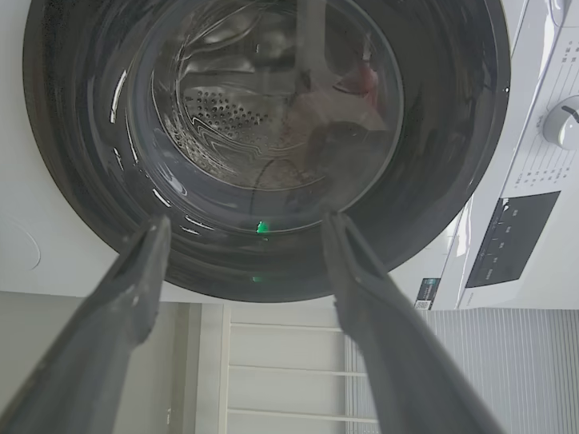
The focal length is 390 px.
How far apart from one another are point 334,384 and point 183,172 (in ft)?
5.869

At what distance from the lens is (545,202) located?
0.534m

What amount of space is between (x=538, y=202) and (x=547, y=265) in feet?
0.461

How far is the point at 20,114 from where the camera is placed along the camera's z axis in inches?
16.87

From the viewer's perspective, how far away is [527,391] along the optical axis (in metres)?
2.065

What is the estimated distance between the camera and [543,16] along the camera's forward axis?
1.267ft

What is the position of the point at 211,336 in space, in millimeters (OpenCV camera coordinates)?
(-420, 640, 2095)

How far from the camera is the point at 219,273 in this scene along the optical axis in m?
0.531

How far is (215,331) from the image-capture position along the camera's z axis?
2.099m

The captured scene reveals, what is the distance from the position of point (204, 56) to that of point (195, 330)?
69.95 inches

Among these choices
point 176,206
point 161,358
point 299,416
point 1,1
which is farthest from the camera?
point 299,416

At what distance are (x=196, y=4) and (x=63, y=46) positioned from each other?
0.465ft

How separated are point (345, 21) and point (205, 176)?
0.267 m

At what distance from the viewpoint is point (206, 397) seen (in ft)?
6.647

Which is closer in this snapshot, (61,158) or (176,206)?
(61,158)

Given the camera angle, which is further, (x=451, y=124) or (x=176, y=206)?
(x=176, y=206)

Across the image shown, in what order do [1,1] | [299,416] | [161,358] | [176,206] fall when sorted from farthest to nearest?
[299,416] > [161,358] > [176,206] > [1,1]

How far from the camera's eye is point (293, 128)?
1.622ft

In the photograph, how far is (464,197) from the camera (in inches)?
17.91

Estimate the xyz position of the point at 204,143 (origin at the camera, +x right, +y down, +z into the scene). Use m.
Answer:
(-0.114, -0.098, 0.514)

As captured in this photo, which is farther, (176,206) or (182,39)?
(176,206)

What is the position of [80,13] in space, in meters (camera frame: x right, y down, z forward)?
(-0.200, -0.195, 0.349)

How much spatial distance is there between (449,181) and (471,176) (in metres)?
0.023
